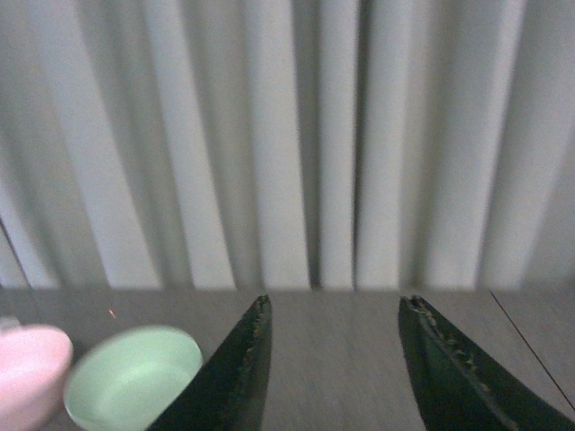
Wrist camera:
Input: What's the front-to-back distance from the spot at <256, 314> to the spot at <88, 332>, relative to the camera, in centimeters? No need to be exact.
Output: 38 cm
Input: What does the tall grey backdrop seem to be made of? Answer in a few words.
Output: Fabric
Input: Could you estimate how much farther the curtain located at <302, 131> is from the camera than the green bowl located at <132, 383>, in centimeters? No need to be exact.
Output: 8 cm
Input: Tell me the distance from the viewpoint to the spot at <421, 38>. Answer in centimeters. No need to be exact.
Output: 40 cm
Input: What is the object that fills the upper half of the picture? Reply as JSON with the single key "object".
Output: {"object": "curtain"}
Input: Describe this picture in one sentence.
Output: Two black gripper fingers reach over a dark tabletop with a pale green and a pink rounded container at the left, in front of a pleated grey curtain.
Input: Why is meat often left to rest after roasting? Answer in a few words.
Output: To keep it juicy
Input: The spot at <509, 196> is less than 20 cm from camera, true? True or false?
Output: False
